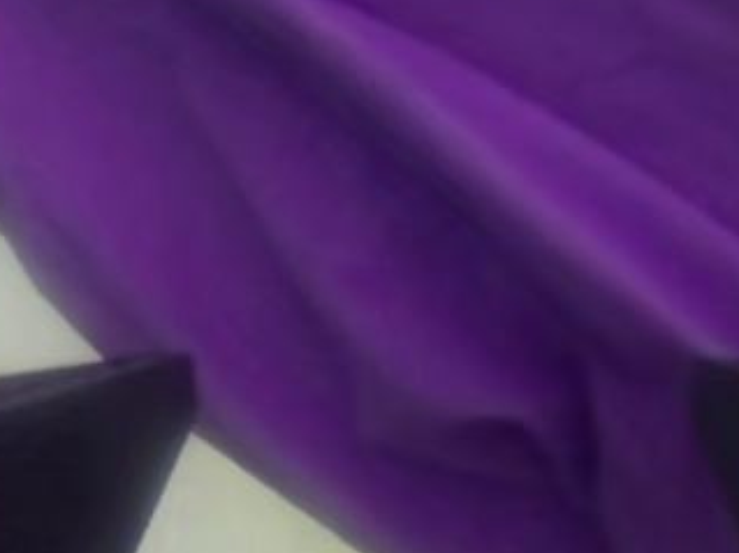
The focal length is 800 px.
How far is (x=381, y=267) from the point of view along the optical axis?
0.488ft

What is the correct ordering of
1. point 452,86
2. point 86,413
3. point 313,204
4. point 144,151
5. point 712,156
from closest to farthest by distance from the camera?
point 86,413
point 712,156
point 452,86
point 313,204
point 144,151

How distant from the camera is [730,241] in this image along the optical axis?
0.113 meters

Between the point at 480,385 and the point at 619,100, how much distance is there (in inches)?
2.15

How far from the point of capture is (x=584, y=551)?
0.463 ft

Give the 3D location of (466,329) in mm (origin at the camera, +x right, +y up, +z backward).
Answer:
(17, -10, -141)

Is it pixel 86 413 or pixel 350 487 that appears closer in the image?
pixel 86 413

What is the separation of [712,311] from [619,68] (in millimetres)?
41

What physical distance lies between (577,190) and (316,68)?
58 mm

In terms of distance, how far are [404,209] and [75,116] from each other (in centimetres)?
10.4

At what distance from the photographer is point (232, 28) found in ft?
0.541

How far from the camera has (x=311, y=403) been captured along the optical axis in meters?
0.170

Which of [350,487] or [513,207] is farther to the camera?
[350,487]

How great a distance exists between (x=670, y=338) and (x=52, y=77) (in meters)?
0.174

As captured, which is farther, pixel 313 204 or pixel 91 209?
pixel 91 209

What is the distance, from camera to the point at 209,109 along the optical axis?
17.2 centimetres

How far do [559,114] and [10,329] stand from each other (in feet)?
0.848

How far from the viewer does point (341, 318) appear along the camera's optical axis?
153 millimetres

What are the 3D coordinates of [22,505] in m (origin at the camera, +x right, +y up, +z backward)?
(-0.034, -0.023, -0.070)

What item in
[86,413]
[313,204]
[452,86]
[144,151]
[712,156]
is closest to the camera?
[86,413]

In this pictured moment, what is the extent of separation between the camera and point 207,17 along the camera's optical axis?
17.0cm

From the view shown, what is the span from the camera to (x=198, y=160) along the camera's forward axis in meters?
0.178

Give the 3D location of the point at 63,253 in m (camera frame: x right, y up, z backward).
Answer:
(-0.080, 0.004, -0.197)
